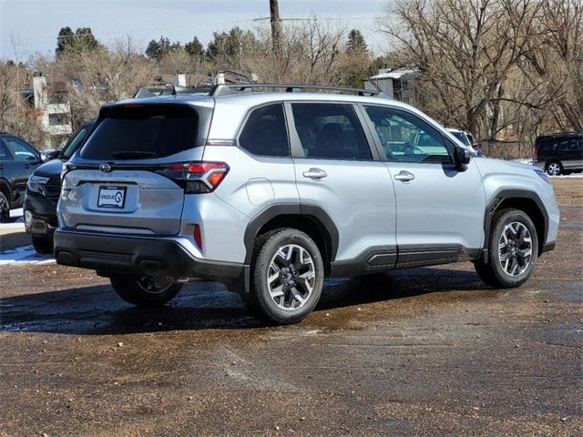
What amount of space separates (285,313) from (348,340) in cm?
62

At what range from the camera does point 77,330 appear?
6777mm

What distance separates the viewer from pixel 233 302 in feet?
25.6

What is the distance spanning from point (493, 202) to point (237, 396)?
3.92 metres

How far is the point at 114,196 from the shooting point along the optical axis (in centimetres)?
651

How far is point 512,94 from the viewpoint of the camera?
44281 mm

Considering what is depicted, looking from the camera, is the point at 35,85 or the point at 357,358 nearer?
the point at 357,358

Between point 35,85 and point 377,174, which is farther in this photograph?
point 35,85

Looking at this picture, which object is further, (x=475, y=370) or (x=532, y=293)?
(x=532, y=293)

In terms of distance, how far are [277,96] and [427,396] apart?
300 cm

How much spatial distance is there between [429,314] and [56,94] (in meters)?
51.9

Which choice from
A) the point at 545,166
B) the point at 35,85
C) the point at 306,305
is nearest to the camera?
the point at 306,305

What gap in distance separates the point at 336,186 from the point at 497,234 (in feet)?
6.52

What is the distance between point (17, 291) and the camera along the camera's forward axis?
28.9ft

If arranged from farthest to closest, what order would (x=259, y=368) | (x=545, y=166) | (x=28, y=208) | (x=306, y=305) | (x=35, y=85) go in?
(x=35, y=85)
(x=545, y=166)
(x=28, y=208)
(x=306, y=305)
(x=259, y=368)

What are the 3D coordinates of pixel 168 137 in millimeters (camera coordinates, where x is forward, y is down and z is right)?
(6395, -599, -917)

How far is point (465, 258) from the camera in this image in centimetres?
777

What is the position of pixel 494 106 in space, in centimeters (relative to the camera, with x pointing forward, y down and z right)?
(4328, -561, 1019)

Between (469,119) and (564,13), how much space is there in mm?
8057

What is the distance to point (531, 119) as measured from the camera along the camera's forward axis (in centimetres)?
4428

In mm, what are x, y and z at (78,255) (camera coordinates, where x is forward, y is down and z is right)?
(6652, 285, -1644)

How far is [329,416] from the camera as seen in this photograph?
450 cm

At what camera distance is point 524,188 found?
26.9ft
